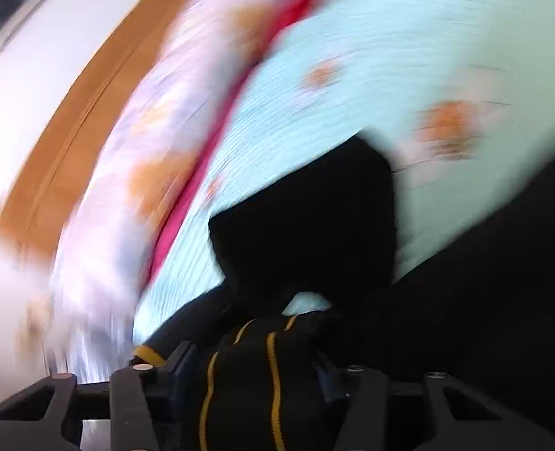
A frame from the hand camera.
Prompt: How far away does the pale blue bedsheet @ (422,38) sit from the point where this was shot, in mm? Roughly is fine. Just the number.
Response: 442

